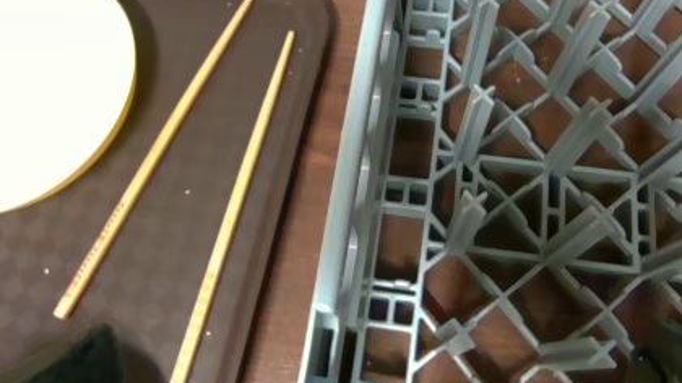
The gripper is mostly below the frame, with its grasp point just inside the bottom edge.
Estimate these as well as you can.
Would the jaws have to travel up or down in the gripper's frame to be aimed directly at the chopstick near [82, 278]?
down

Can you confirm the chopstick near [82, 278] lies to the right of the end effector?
nope

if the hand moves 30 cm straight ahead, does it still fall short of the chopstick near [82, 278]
nope

